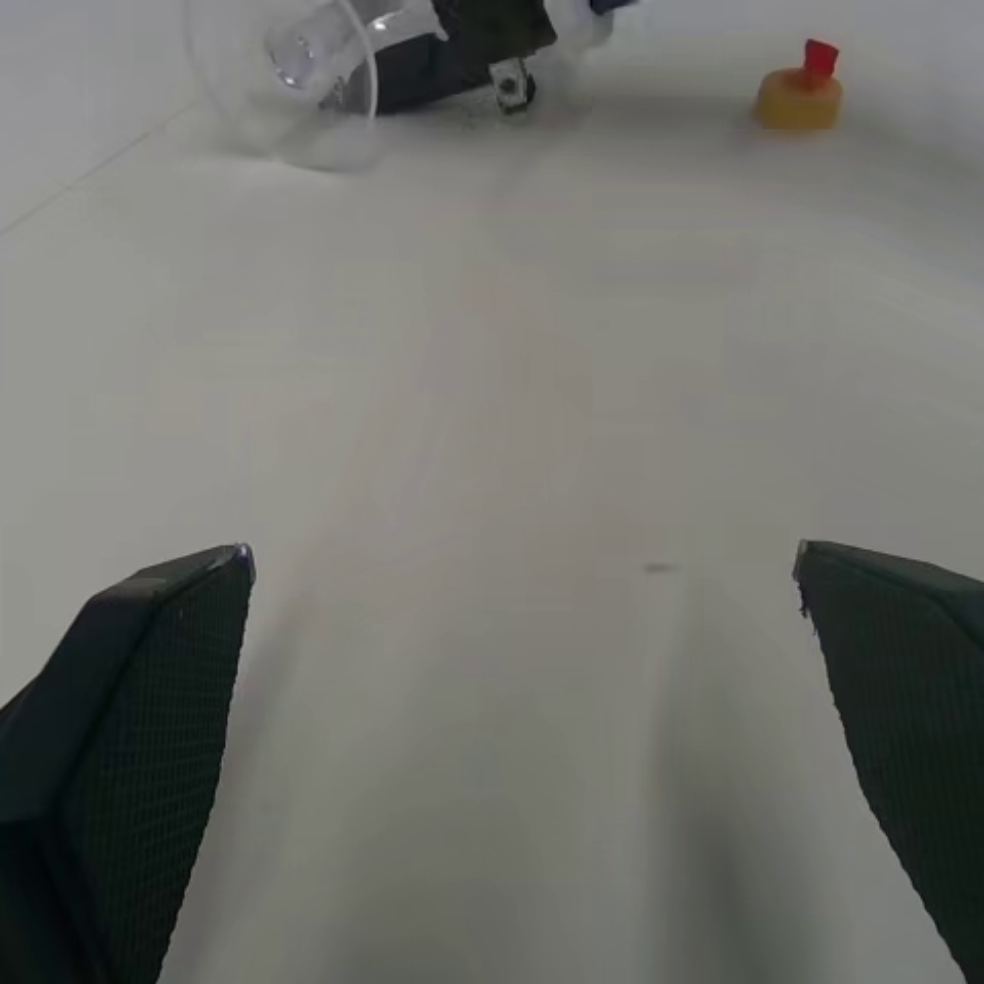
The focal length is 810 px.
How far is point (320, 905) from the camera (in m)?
0.11
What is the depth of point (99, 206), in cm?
28.7
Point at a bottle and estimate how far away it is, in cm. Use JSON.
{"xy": [796, 97], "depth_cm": 29.3}
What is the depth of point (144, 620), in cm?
7.2
